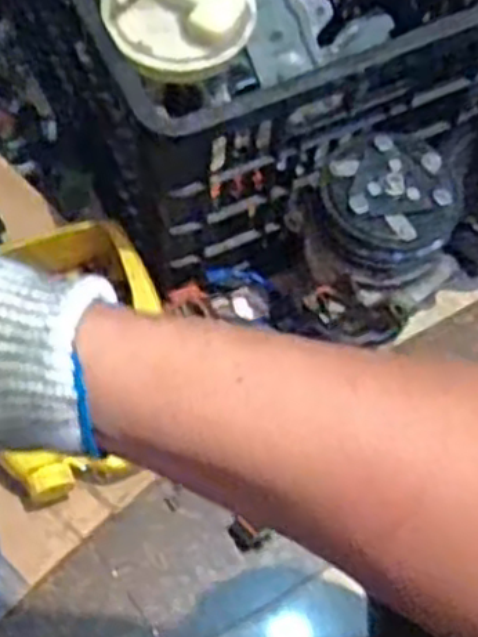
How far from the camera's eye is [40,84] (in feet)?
3.410

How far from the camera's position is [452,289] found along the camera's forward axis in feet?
3.282

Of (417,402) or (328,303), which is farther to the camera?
(328,303)

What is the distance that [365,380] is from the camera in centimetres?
29.0

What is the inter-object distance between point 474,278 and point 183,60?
40.2 cm

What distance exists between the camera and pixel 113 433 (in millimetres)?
291

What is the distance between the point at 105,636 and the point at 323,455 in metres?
0.579

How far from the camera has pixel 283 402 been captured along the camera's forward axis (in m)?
0.283

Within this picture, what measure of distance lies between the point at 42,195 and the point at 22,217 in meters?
0.030

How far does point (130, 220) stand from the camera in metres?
0.894

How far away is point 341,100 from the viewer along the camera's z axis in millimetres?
773

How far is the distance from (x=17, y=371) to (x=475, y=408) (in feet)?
0.455

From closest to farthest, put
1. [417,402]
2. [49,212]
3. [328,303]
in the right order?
[417,402]
[328,303]
[49,212]

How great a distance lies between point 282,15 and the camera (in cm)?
88.2

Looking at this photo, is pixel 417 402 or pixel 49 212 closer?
pixel 417 402

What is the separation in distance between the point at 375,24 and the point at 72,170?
0.328 meters

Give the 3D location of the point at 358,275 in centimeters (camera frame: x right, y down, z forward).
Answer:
(9.8, -3.3, 79.7)

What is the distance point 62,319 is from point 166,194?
490 mm

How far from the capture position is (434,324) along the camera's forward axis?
963mm

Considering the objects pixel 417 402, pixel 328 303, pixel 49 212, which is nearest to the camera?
pixel 417 402

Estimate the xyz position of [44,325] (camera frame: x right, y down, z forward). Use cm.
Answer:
(-5.8, 0.2, 27.8)

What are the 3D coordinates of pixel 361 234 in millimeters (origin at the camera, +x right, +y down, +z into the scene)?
(95, -64, 760)

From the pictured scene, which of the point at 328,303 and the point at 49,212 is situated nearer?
the point at 328,303
